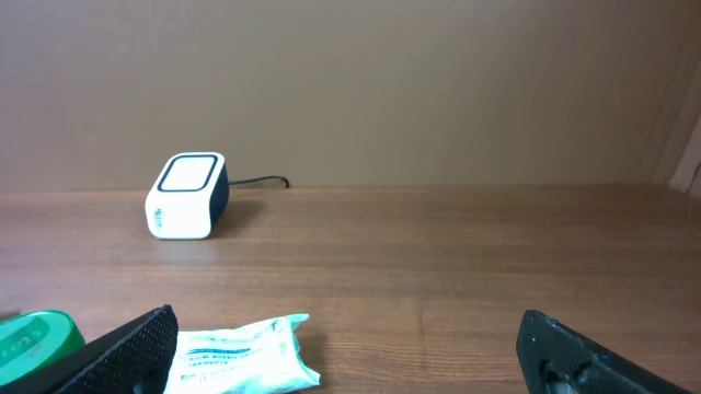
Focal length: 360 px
Consider two claims. First: the wipes pack is farther from the lens than the scanner. Second: the scanner is farther from the lens than the wipes pack. Which one is correct, the second claim or the first claim?
the second claim
If the goal is to get the scanner nearer the photo's vertical midline, should I tap its right or left side?
left
Does dragging the scanner rightward take it away from the middle of the image?
no
